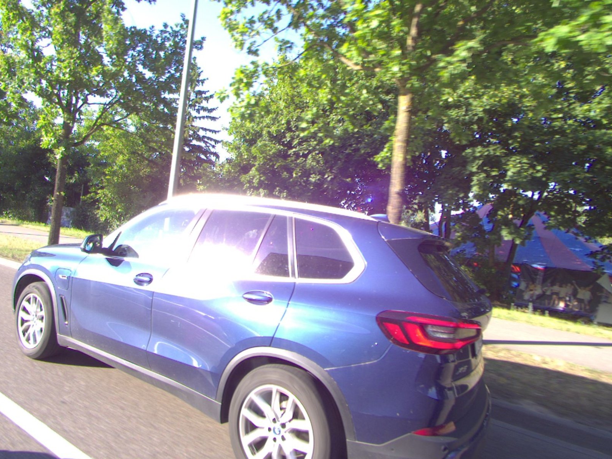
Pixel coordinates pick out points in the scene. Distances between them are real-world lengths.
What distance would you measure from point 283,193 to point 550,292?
11642 mm

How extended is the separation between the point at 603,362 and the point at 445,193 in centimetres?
692

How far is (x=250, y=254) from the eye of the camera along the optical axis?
2.94 meters

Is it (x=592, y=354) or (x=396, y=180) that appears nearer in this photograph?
(x=396, y=180)

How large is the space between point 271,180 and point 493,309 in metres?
15.1

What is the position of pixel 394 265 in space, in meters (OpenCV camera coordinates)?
(0.52, 0.20, 2.23)

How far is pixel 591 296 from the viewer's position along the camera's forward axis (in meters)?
15.2

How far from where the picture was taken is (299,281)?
2.32 m

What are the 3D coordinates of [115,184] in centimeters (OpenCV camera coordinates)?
(-1177, -266, 2279)

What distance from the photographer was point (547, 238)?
77.8 ft

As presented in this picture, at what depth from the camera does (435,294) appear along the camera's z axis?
203cm

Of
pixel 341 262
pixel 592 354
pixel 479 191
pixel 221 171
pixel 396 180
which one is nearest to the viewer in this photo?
pixel 341 262

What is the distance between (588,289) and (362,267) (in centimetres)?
1689

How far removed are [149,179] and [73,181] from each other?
26.3 ft

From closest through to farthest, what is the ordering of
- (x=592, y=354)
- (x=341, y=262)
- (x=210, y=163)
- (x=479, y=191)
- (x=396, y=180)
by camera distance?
(x=341, y=262)
(x=396, y=180)
(x=592, y=354)
(x=479, y=191)
(x=210, y=163)

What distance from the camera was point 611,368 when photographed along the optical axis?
19.7ft

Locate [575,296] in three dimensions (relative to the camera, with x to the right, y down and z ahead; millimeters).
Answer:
(10621, 2564, 15381)

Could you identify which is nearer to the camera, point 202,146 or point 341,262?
point 341,262

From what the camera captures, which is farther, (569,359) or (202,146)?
(202,146)

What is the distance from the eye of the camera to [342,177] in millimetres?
13534

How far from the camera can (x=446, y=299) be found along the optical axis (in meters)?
2.01

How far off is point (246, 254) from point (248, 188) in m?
15.5

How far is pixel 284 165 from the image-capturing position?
51.8 feet
